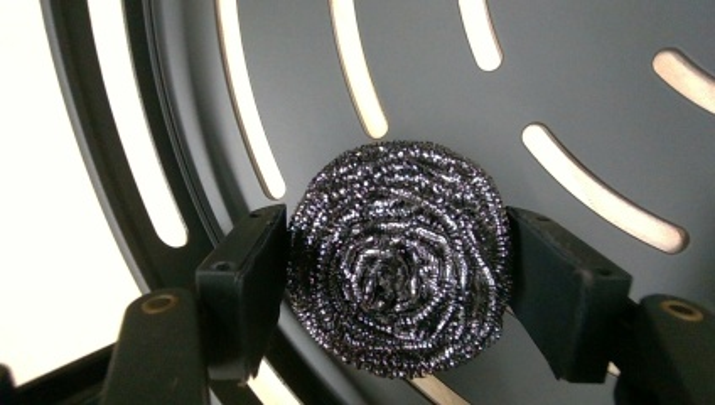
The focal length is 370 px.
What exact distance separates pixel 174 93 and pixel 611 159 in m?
0.145

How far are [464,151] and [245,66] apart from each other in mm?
80

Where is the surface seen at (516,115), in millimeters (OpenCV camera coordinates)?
(50, -27, 113)

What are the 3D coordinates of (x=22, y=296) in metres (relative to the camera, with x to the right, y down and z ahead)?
(-0.138, 0.039, 0.151)

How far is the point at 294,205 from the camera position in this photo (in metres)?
0.127

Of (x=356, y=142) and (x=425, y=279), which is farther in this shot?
(x=356, y=142)

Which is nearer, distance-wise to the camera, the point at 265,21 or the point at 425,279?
the point at 425,279

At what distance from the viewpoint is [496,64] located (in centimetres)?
11.3

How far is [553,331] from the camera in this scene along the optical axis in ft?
0.226

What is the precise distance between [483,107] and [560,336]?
0.073 meters

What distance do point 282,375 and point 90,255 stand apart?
0.091 meters

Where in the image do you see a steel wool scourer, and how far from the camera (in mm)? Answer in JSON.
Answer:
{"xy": [398, 259], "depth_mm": 71}

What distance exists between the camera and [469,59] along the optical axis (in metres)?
0.114

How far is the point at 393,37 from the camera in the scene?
118 mm

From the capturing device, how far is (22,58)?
5.62 inches

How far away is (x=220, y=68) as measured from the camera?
5.03 inches

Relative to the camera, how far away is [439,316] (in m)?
0.071
